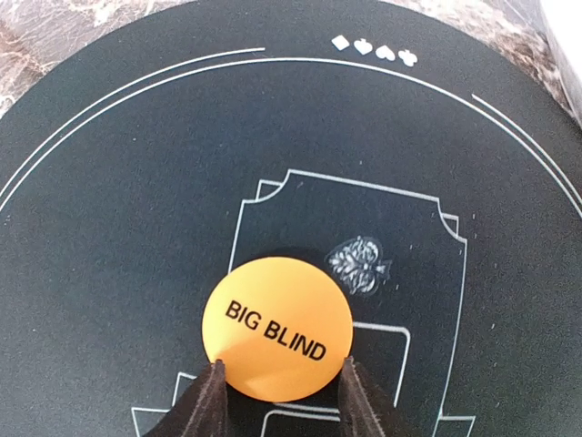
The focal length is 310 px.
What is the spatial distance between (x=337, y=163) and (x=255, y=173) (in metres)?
0.031

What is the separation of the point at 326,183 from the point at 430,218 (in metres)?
0.042

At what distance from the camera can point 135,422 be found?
0.298ft

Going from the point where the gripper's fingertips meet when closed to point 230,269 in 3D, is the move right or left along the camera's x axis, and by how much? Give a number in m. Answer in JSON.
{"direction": "left", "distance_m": 0.018}

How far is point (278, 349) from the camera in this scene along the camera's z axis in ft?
0.307

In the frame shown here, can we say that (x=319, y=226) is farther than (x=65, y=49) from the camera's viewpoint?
No

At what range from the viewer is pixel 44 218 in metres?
0.107

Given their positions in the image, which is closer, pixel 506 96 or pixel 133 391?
pixel 133 391

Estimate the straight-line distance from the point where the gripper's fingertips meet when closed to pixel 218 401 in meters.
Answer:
0.023

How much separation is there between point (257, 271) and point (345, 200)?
4.0 centimetres

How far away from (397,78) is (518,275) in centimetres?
10.0

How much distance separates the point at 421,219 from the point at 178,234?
89mm

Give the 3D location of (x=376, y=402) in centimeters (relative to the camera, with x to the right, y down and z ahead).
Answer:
(2.3, 4.5, 6.6)

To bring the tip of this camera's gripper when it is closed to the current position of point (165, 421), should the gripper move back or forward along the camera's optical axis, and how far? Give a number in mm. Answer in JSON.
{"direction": "back", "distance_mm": 36}

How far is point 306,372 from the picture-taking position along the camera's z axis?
92 millimetres

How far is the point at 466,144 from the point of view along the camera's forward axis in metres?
0.116

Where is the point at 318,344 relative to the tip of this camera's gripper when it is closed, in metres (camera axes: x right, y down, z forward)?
(0.011, -0.012, 0.001)

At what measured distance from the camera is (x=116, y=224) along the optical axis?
10.7cm

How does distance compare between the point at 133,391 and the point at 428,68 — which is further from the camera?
the point at 428,68

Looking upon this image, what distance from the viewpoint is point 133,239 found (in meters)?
0.106

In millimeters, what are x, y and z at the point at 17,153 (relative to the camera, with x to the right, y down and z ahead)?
(-133, -33, 115)

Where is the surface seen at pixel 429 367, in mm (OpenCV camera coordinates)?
(54, 54, 97)

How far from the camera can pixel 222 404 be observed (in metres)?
0.087

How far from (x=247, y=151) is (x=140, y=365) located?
0.089 meters

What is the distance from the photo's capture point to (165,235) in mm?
107
